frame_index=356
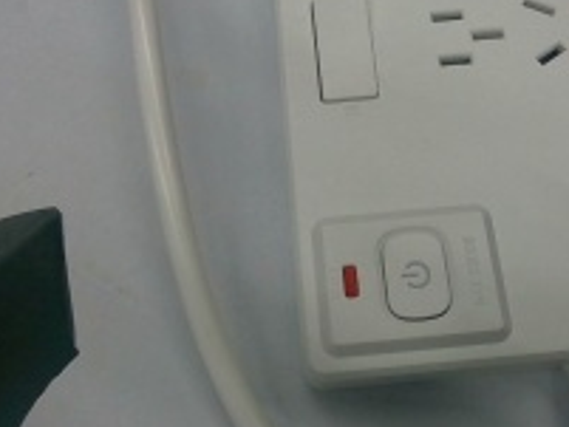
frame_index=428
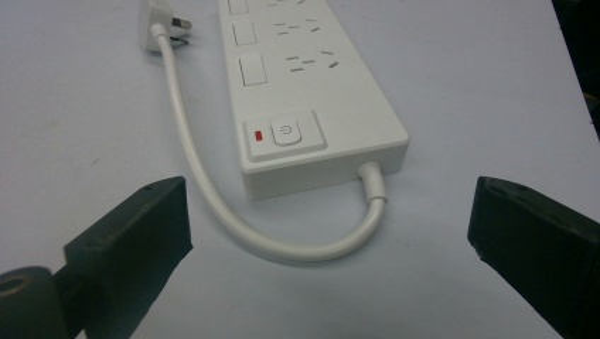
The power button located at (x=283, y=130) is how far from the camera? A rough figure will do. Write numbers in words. one hundred fifty-three millimetres
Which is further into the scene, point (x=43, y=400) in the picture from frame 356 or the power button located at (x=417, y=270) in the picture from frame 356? point (x=43, y=400) in the picture from frame 356
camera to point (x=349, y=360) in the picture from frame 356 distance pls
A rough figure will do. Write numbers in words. one hundred twenty-six millimetres
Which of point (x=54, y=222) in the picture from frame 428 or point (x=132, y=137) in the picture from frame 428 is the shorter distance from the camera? point (x=54, y=222) in the picture from frame 428
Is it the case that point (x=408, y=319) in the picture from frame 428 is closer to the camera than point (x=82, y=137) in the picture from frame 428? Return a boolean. true
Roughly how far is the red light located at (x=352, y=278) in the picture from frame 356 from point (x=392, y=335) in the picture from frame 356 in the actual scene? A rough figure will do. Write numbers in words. fourteen millimetres
